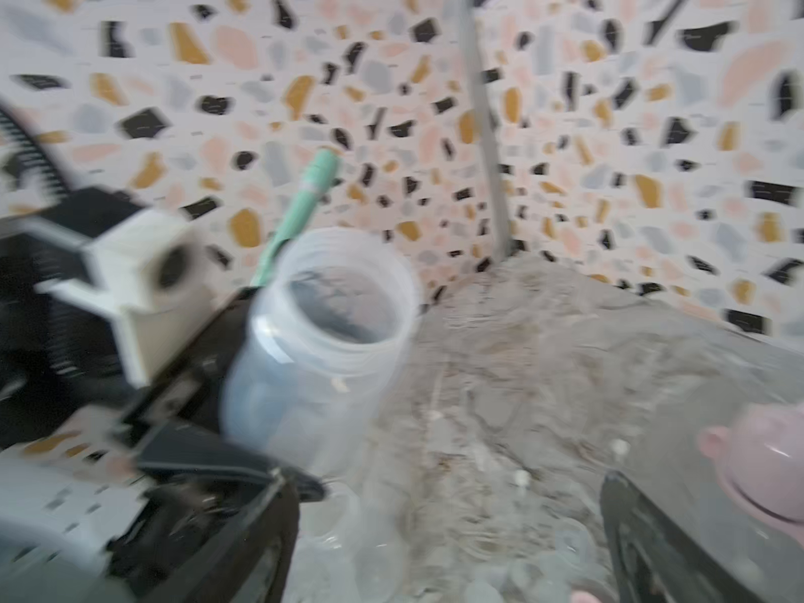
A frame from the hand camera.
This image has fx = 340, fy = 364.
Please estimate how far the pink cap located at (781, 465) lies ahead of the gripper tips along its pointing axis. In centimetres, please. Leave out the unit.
9.6
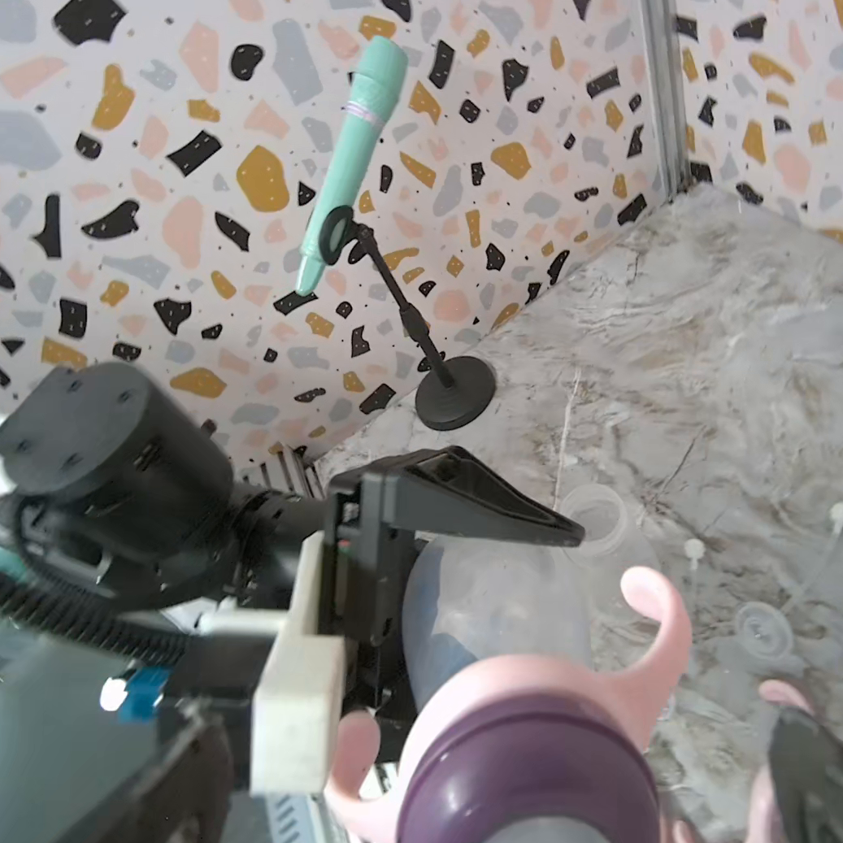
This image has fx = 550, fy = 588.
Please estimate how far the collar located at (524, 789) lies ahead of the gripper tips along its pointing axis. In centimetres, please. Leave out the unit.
1.0
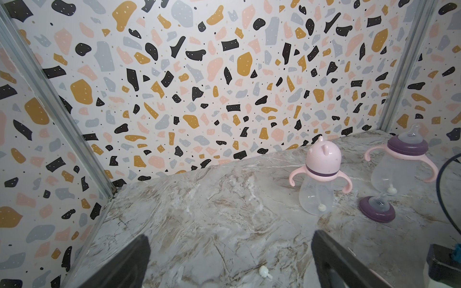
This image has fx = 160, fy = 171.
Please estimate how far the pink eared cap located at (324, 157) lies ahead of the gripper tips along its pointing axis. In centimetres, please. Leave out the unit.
23.1
